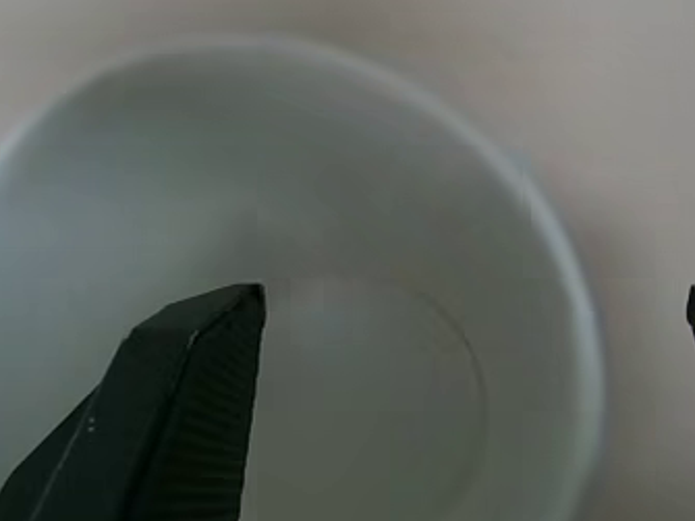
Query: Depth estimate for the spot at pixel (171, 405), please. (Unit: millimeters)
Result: The depth is 70 millimeters.
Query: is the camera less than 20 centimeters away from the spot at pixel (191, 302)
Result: yes
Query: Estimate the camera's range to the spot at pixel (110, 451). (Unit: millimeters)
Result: It's roughly 66 millimeters from the lens.
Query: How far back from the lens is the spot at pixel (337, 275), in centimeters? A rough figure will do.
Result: I'd say 15 centimeters.
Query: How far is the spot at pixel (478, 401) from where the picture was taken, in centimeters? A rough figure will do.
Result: About 15 centimeters from the camera.
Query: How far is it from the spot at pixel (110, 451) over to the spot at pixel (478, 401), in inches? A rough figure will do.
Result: ~4 inches
